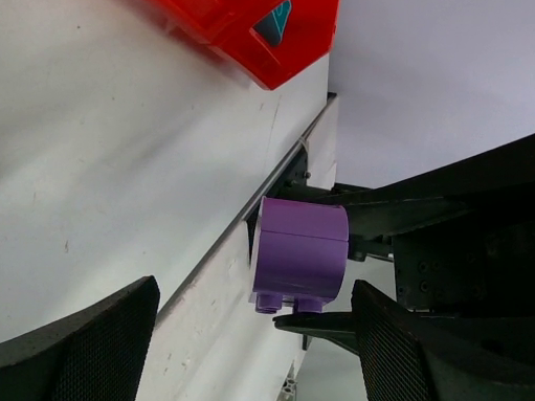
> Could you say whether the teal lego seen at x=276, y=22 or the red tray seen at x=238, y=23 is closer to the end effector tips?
The red tray
